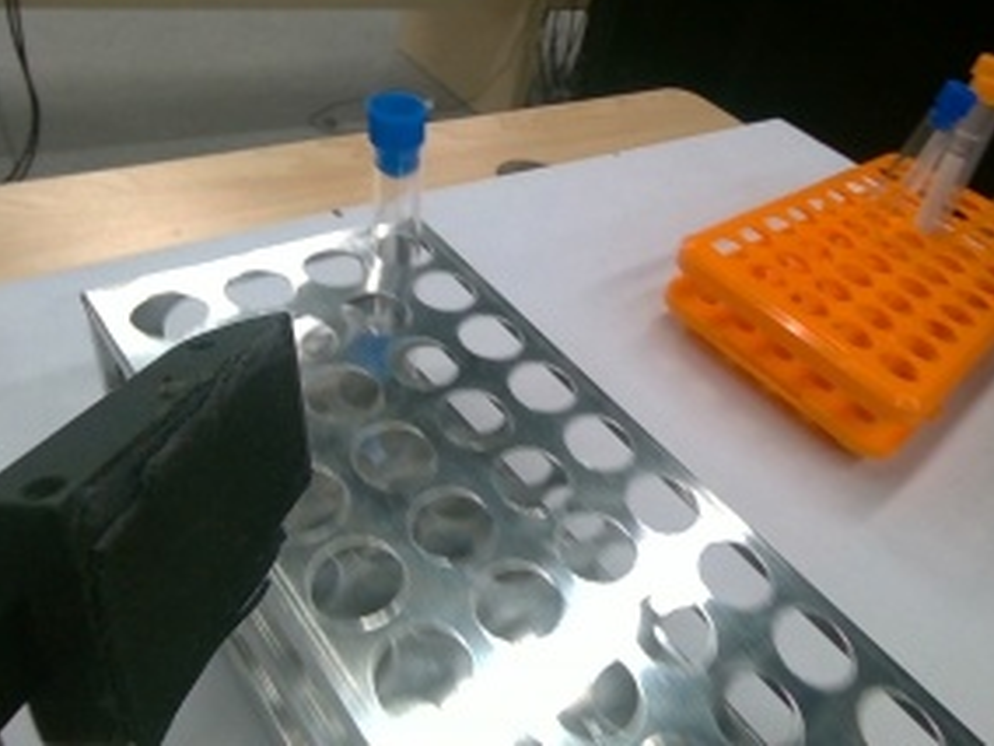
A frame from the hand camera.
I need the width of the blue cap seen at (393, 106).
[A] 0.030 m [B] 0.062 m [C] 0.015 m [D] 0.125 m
[C]
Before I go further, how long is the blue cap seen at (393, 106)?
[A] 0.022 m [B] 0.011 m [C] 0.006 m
[A]
